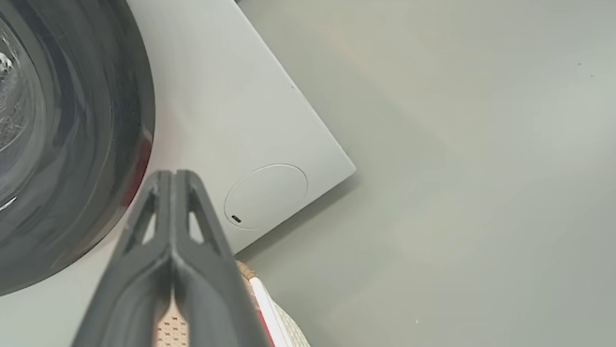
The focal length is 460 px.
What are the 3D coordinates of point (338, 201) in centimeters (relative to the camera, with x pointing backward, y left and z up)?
(-62.4, -3.6, -3.5)

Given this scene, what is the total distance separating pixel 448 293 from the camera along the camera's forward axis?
49.4cm

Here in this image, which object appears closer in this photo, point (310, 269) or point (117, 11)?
point (117, 11)

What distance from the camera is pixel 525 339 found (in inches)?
17.30

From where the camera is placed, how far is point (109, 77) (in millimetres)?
370

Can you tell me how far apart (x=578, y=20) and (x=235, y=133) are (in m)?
0.423

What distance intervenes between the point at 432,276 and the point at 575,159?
17.7cm

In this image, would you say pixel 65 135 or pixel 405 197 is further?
pixel 405 197

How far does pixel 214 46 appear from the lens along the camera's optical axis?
429 mm

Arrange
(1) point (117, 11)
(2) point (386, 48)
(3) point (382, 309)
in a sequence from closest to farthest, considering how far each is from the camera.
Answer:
(1) point (117, 11) → (3) point (382, 309) → (2) point (386, 48)

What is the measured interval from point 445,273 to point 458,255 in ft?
0.074

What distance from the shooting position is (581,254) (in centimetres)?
46.3

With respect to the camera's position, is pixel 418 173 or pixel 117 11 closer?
pixel 117 11

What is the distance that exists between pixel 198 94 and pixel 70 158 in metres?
0.142

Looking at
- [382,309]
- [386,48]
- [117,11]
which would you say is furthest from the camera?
[386,48]

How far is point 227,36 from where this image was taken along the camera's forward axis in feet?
1.409

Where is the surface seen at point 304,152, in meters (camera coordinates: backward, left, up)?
(-0.551, 0.006, 0.025)

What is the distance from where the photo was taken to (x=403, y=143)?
2.067 ft

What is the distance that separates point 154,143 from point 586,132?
0.433m

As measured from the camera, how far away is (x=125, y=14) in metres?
0.347

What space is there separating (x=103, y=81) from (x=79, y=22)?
2.09 inches

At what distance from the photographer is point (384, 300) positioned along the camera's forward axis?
52.0 centimetres

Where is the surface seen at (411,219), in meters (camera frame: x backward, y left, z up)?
(-0.562, -0.112, -0.052)
